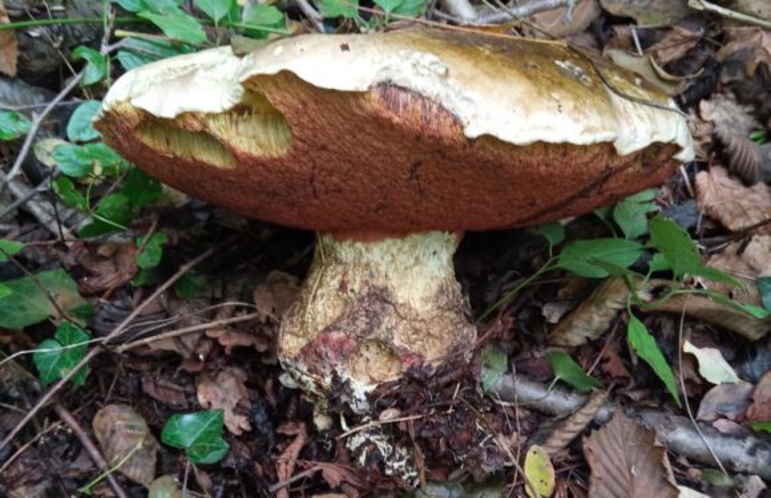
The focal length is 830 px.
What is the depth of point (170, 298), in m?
0.333
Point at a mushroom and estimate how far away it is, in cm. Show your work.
Location: (392, 169)
Edge pixels: (117, 149), (691, 153)
Apparent size = √((691 - 117)² + (153 - 149)²) = 574 px
True size ≈ 16.4 cm
Distance = focal length · true size / apparent size = 830 · 16.4 / 574 = 23.7 cm
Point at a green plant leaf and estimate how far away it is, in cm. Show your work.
Location: (598, 255)
Edge pixels: (557, 262), (642, 250)
Apparent size = √((642 - 557)² + (262 - 250)²) = 86 px
True size ≈ 3.2 cm
Distance = focal length · true size / apparent size = 830 · 3.2 / 86 = 30.9 cm
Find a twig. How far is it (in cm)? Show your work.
Location: (184, 331)
Edge pixels: (114, 348), (258, 314)
Apparent size = √((258 - 114)² + (348 - 314)²) = 148 px
True size ≈ 5.5 cm
Distance = focal length · true size / apparent size = 830 · 5.5 / 148 = 30.8 cm
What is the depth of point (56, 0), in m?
0.377
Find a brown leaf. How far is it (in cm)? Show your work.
Location: (126, 442)
Edge pixels: (105, 407), (150, 482)
Apparent size = √((150 - 105)² + (482 - 407)²) = 87 px
True size ≈ 3.2 cm
Distance = focal length · true size / apparent size = 830 · 3.2 / 87 = 30.5 cm
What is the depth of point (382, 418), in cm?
28.2
